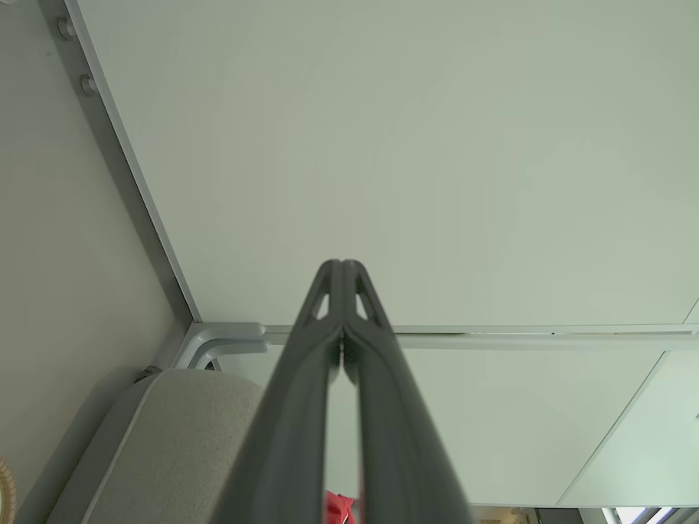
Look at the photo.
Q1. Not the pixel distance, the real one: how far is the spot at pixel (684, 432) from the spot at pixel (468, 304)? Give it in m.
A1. 0.874 m

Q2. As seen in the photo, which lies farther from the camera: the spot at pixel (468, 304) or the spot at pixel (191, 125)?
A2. the spot at pixel (468, 304)

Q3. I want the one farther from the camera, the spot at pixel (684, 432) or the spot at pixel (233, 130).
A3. the spot at pixel (684, 432)

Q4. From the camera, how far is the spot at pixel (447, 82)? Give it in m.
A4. 0.558 m

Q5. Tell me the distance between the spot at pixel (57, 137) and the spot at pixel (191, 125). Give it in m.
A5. 0.214 m

